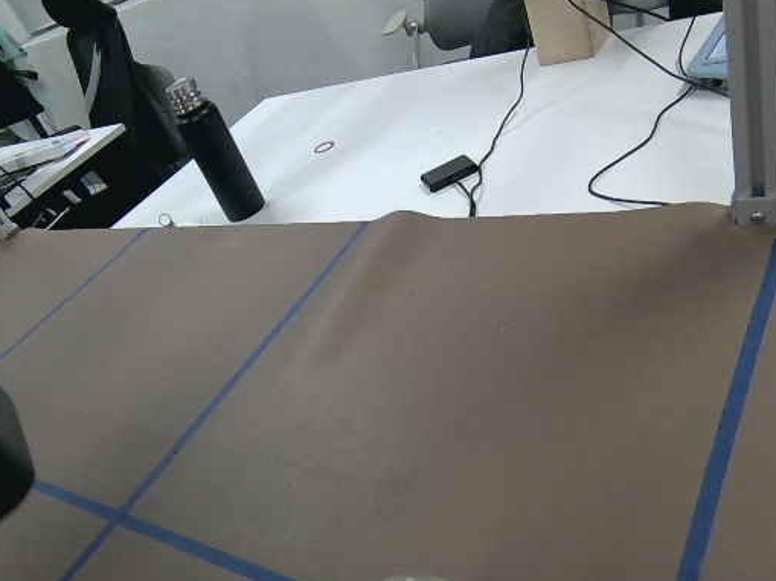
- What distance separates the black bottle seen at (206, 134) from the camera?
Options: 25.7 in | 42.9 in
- 42.9 in
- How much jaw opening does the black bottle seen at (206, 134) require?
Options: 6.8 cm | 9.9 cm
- 6.8 cm
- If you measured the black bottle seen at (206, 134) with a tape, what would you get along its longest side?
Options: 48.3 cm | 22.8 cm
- 22.8 cm
